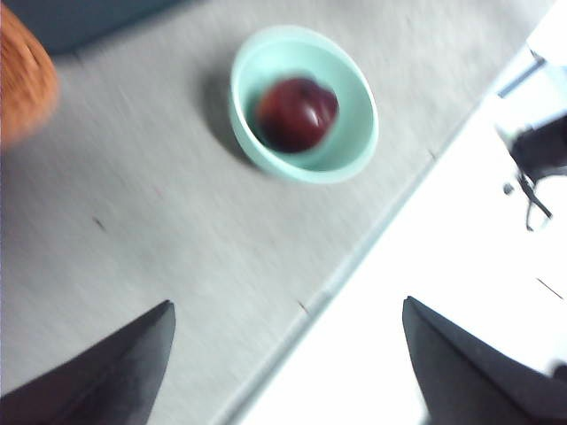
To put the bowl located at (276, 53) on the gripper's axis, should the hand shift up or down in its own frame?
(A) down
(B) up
B
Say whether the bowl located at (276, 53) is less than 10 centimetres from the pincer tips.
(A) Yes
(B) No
B
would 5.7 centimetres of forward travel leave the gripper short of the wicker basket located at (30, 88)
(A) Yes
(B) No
A
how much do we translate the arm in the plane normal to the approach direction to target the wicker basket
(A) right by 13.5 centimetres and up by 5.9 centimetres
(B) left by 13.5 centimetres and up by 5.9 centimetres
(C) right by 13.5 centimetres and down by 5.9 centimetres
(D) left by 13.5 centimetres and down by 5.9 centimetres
B
